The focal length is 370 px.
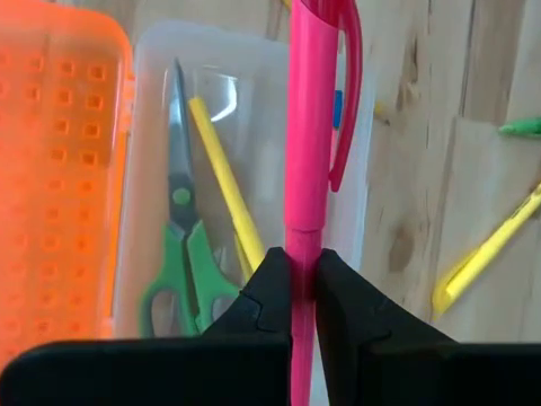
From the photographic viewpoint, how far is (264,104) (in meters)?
0.232

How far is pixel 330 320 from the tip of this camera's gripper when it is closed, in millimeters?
28

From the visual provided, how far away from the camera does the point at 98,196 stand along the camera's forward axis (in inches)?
8.62

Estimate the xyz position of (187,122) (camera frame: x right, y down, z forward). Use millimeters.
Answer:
(-50, -48, 220)

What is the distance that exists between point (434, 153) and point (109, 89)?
0.715 feet

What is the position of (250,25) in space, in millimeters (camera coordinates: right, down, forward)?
(-13, -113, 232)

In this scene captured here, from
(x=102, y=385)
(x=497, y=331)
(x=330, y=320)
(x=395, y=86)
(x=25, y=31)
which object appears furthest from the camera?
(x=497, y=331)

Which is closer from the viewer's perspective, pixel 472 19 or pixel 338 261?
pixel 338 261

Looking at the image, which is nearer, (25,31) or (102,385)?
(102,385)

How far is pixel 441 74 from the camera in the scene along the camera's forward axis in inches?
10.04

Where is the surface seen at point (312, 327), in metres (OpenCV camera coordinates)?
(0.012, 0.035, 0.103)

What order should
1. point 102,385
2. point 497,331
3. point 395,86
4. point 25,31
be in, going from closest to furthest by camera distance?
point 102,385 → point 25,31 → point 395,86 → point 497,331

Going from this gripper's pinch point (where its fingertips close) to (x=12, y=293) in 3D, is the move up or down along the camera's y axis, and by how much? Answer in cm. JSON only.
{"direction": "down", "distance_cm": 3.3}

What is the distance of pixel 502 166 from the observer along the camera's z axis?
267 mm

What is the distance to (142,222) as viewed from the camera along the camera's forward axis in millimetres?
209

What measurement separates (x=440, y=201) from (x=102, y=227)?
22.7cm

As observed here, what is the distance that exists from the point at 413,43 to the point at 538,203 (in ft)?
0.491

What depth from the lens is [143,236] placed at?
0.212 m

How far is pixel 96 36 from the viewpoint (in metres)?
0.196

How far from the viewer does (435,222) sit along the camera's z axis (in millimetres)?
260

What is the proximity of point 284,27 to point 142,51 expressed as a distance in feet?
0.316

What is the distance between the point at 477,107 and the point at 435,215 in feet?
0.277

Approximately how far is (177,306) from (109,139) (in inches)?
4.23

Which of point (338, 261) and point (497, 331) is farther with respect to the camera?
point (497, 331)

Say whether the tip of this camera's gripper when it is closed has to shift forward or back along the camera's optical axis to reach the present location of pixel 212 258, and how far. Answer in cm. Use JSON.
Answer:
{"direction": "forward", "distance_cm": 11.1}

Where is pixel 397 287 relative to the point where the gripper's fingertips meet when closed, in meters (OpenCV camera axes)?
(0.078, 0.040, 0.149)

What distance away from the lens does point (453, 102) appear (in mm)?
258
